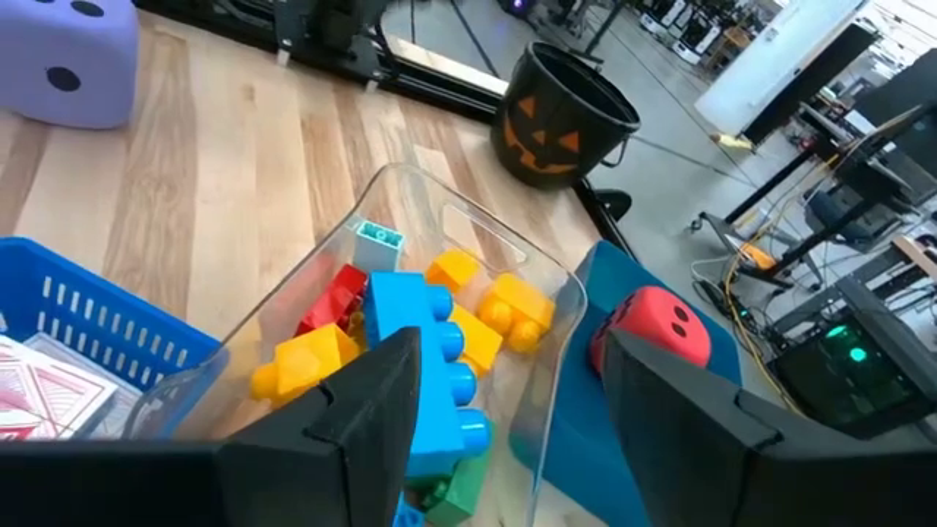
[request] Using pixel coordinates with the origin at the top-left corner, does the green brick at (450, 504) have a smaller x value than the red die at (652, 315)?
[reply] Yes
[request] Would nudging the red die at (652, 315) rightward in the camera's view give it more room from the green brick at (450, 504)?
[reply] Yes
